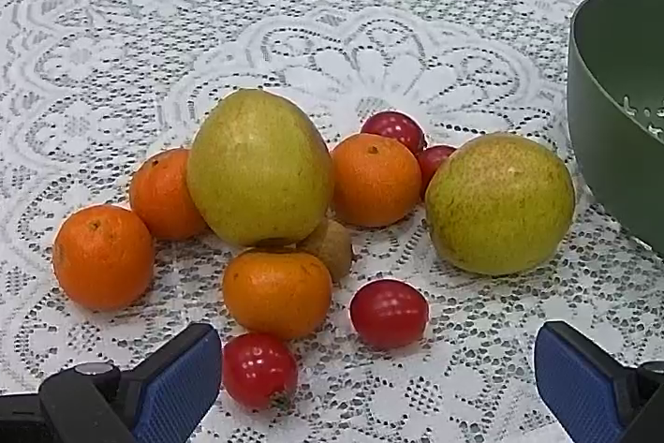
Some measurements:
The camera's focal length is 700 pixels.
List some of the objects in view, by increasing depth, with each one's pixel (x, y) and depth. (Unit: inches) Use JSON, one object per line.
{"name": "red cherry tomato", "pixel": [260, 371], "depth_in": 10.1}
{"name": "red cherry tomato", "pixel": [386, 314], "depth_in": 11.3}
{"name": "red cherry tomato", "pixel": [396, 125], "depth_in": 14.6}

